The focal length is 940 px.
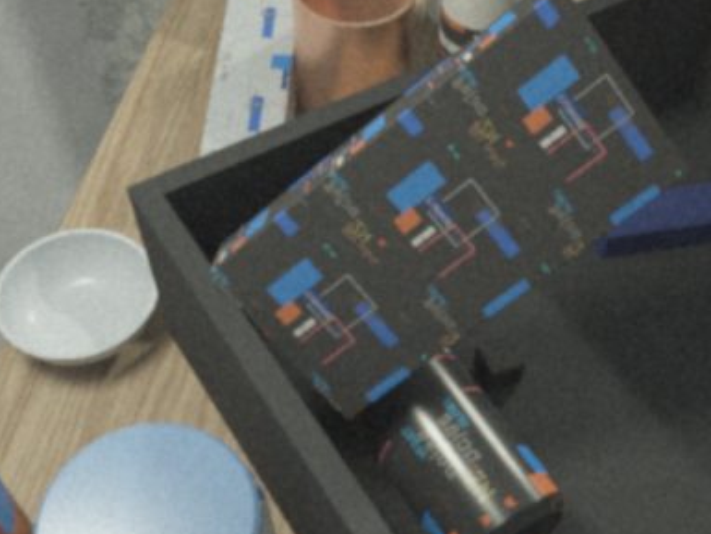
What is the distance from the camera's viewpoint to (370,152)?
381mm

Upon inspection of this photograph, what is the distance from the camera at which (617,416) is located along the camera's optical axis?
0.501 metres

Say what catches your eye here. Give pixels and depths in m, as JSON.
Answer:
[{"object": "bowl", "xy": [74, 296], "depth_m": 0.548}]

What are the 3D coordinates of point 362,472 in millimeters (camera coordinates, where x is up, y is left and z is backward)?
(-106, -4, -481)

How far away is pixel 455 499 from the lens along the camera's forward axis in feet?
1.352

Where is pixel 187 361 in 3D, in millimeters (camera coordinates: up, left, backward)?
(-52, 93, -522)

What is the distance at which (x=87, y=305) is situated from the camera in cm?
54.4

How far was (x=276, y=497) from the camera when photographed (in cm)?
46.1

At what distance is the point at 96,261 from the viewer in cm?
55.3

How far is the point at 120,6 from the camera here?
6.012ft

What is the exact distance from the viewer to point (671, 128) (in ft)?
2.089
